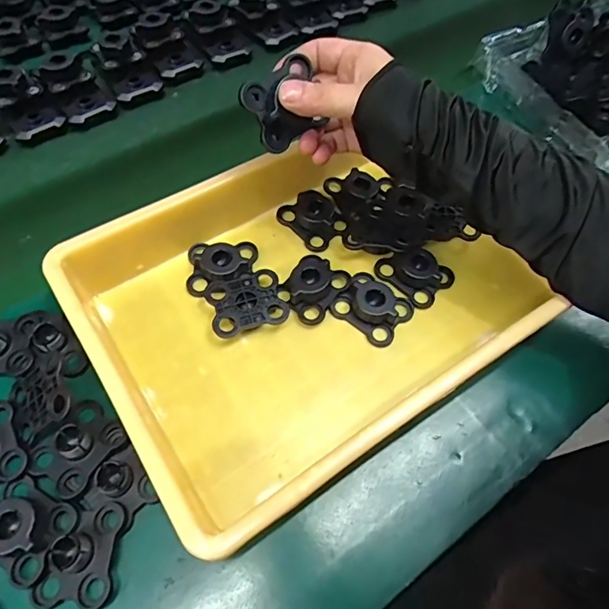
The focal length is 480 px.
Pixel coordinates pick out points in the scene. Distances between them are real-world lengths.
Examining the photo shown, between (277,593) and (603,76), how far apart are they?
1.929ft

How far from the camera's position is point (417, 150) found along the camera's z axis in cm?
31.6

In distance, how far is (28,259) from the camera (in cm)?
43.1

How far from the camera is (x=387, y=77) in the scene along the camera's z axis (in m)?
0.314

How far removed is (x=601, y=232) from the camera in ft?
1.032

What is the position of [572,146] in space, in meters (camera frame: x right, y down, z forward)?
(0.284, -0.167, 0.507)

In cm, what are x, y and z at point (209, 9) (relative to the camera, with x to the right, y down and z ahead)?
(-11.4, -35.4, 57.5)

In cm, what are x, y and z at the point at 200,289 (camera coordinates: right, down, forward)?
(-8.9, -1.3, 40.9)

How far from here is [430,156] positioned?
32.2 cm

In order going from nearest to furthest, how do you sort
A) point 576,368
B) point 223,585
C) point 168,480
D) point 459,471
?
point 168,480 → point 223,585 → point 459,471 → point 576,368

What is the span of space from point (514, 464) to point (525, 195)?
0.194 m

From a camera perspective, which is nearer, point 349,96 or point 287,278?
point 349,96

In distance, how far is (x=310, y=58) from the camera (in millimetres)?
345

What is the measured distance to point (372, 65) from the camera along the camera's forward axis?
12.76 inches

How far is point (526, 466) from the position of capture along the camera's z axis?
0.352 metres

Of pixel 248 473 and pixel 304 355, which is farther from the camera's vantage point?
pixel 304 355

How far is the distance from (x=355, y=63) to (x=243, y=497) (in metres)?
0.307

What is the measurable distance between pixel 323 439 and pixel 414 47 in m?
0.573

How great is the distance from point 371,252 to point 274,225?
0.092m

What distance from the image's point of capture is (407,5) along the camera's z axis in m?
0.690

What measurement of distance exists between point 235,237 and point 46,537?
0.264 m

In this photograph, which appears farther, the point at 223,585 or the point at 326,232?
the point at 326,232

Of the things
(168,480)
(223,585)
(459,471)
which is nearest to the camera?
(168,480)
